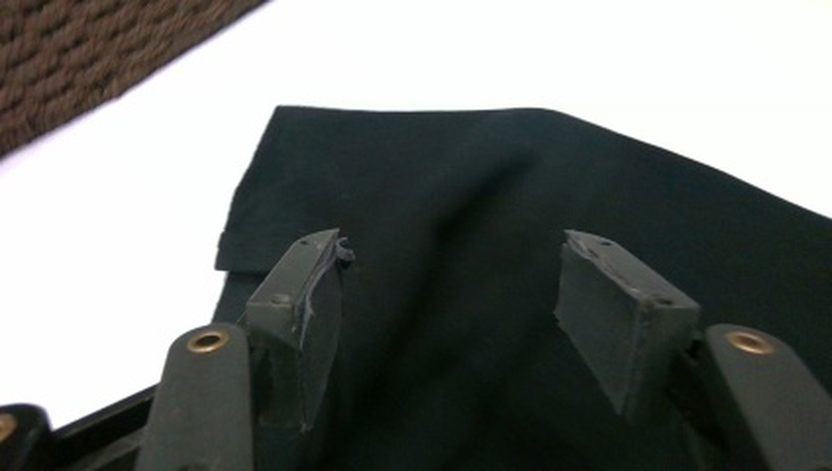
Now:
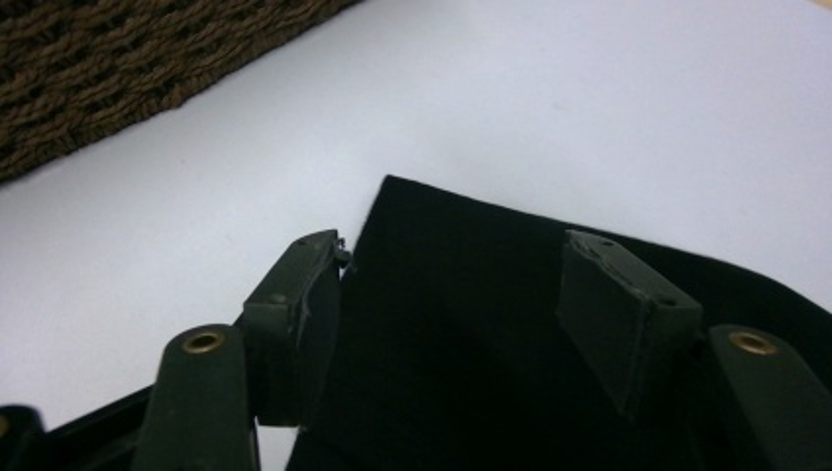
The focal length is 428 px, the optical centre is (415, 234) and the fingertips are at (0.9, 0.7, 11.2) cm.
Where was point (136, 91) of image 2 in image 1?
[81, 82]
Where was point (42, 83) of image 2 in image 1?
[1, 76]
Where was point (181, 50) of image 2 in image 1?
[114, 47]
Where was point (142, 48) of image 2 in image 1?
[81, 46]
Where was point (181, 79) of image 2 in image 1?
[118, 72]
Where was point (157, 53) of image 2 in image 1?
[95, 51]
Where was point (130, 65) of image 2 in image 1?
[73, 61]
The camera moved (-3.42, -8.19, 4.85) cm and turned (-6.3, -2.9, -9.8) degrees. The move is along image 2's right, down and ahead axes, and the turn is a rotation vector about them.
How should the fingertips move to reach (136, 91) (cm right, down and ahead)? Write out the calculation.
In image 1: (81, 82)
Lens distortion: small
With the camera's turn undone = (81, 82) rotated by (6.3, 2.9, 9.8) degrees = (133, -21)
Shift in y = -21 − 91 = -112 px
Pixels from centre = -21 − 234 = -255 px
Depth = (focal length × move down − pixels from centre × move ahead) ÷ shift = (428 × (-8.19) − (-255) × 4.85) ÷ (-112) = (-3505.32 − (-1236.75)) ÷ (-112) = -2268.57 ÷ (-112) = 20.3 cm
Right of the camera ≈ -13.4 cm
Down from the camera ≈ -6.9 cm
Offset = (right, down, depth) − fingertips = (-13.4, -6.9, 20.3) − (0.9, 0.7, 11.2) = (-14.3, -7.6, 9.1) cm
Between the fingers? no
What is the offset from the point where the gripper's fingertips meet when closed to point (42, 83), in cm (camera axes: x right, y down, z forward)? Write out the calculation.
In image 1: (1, 76)
Lens distortion: small
With the camera's turn undone = (1, 76) rotated by (6.3, 2.9, 9.8) degrees = (56, -40)
Shift in y = -40 − 83 = -123 px
Pixels from centre = -40 − 234 = -274 px
Depth = (focal length × move down − pixels from centre × move ahead) ÷ shift = (428 × (-8.19) − (-274) × 4.85) ÷ (-123) = (-3505.32 − (-1328.9)) ÷ (-123) = -2176.42 ÷ (-123) = 17.7 cm
Right of the camera ≈ -15.6 cm
Down from the camera ≈ -6.3 cm
Offset = (right, down, depth) − fingertips = (-15.6, -6.3, 17.7) − (0.9, 0.7, 11.2) = (-16.5, -7.0, 6.5) cm
Between the fingers? no
